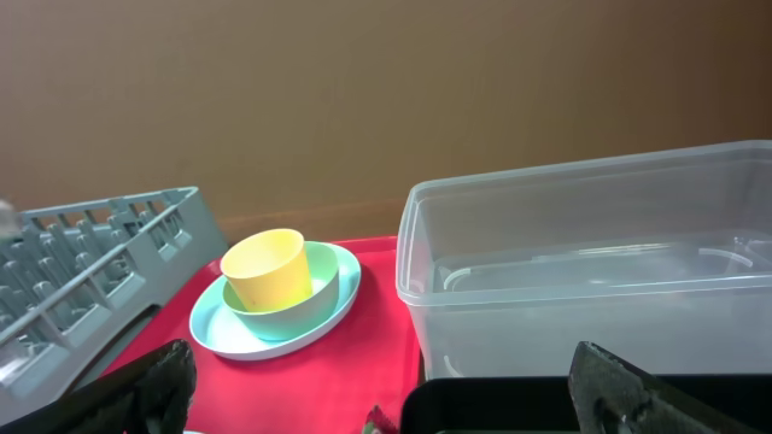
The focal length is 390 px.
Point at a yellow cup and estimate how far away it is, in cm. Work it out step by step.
Pixel: (263, 264)
Endpoints: (227, 278), (307, 264)
Size in pixels = √((307 - 227)² + (278 - 264)²) = 81 px
True size ≈ 6.7 cm
Distance from the camera = focal length · true size / size in pixels = 390 · 6.7 / 81 = 32.3 cm
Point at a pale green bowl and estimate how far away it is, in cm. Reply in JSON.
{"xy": [282, 324], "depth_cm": 34.6}
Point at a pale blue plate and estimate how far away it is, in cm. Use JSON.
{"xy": [221, 333], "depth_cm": 39.6}
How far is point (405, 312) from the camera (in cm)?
37.9
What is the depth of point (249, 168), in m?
0.653
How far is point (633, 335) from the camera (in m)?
0.227
